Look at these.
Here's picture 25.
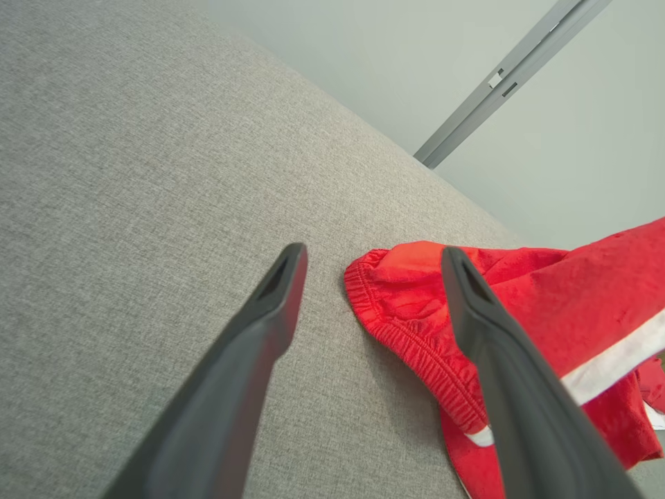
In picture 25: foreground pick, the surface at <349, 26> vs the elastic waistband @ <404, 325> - the elastic waistband @ <404, 325>
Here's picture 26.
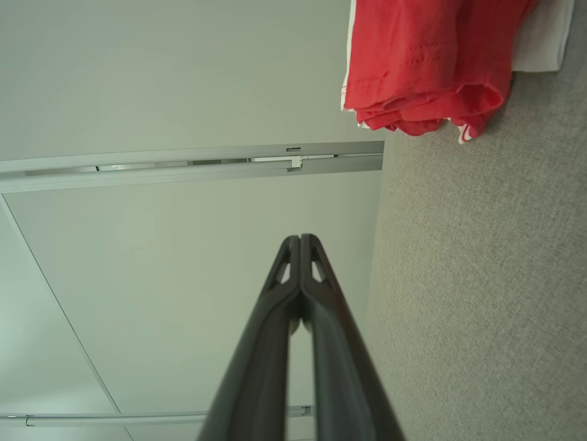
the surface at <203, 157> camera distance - 63.4cm
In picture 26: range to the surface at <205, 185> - 66.3cm
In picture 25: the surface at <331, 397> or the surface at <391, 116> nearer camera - the surface at <331, 397>
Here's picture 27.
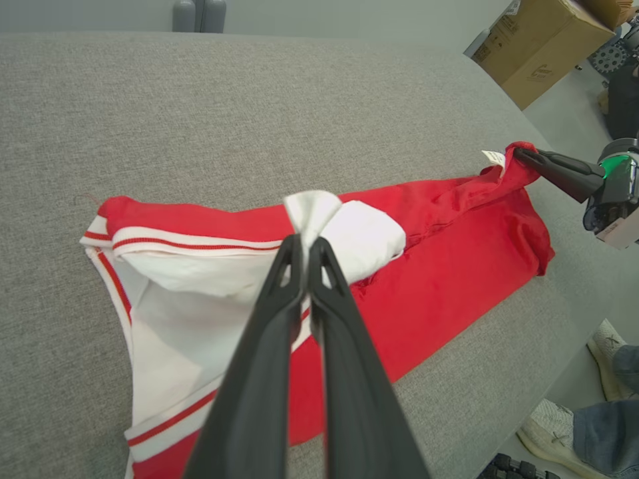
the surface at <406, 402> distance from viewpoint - 22.8cm
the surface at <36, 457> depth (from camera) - 13.3cm
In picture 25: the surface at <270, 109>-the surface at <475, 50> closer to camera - the surface at <270, 109>
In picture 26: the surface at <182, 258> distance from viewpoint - 73.3cm
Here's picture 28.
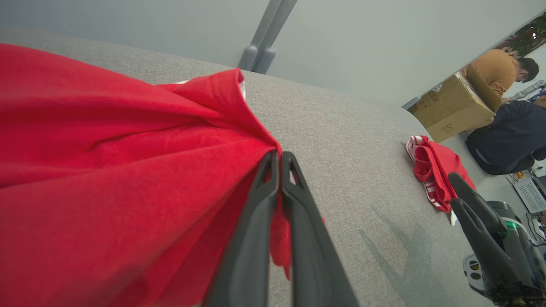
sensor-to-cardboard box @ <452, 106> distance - 93.0cm
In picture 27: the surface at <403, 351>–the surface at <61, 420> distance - 20.0cm
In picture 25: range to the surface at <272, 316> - 8.3cm
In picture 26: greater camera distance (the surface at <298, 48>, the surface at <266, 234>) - the surface at <266, 234>
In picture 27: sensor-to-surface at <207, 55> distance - 28.2cm
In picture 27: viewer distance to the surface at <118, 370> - 16.0cm
